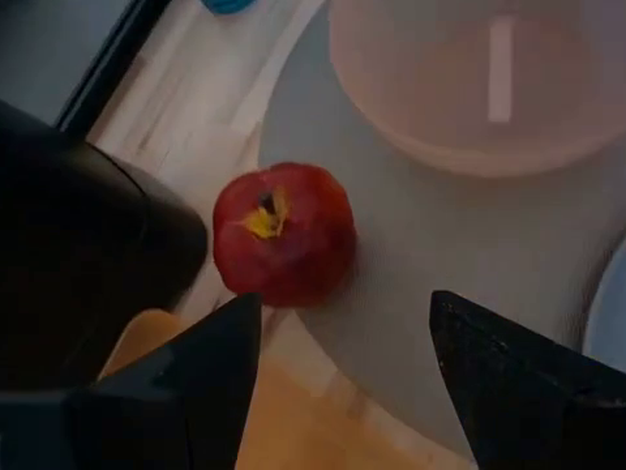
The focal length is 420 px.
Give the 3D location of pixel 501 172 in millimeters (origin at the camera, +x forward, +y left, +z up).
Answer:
(202, -90, 30)

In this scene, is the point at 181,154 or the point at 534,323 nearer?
the point at 534,323

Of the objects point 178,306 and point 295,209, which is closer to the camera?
point 295,209

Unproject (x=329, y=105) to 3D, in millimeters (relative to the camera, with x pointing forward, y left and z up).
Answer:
(296, -11, 91)

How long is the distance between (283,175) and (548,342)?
5.71 inches

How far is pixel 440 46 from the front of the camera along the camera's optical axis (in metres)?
0.271

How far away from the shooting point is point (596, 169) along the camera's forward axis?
22.5cm

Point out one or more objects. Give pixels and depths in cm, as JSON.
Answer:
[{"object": "apple", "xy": [282, 233], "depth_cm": 19.0}, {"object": "large round grey mat", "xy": [415, 287], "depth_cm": 24.0}]

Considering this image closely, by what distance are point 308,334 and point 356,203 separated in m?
0.087

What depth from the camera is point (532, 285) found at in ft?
0.722

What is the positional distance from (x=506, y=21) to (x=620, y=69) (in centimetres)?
8.1

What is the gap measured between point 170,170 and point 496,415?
0.303 metres

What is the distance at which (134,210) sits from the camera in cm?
24.4

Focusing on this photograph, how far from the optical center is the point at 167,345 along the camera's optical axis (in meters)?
0.074

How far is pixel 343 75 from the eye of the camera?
0.214 metres

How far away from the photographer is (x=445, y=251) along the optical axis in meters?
0.240

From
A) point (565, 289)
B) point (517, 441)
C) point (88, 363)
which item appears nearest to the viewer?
point (517, 441)

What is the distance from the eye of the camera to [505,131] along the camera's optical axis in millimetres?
241
